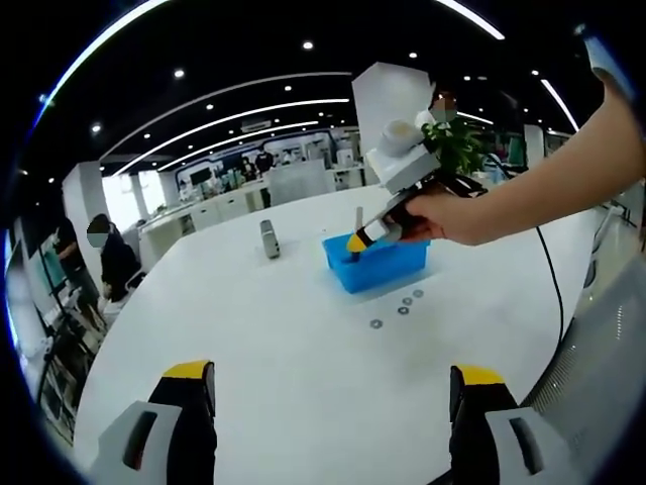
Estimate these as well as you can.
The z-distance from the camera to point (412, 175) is 20.4 cm.
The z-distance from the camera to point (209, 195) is 424.4 cm.
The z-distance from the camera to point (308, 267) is 44.0 cm.
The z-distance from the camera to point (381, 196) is 89.7 cm.
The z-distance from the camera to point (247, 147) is 440.7 cm.
